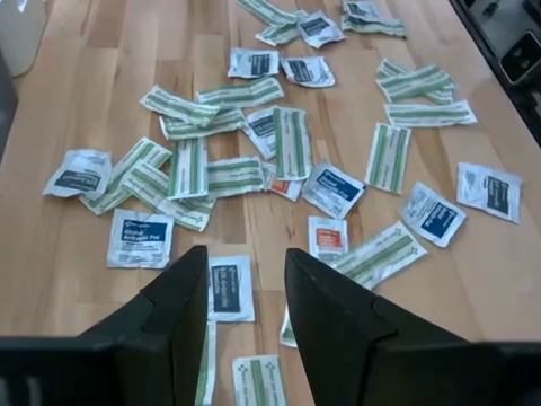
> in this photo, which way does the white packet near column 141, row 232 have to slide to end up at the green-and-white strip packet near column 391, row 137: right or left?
right
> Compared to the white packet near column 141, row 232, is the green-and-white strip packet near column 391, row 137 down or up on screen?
up
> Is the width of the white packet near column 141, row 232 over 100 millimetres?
No
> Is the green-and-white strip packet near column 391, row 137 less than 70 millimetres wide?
Yes
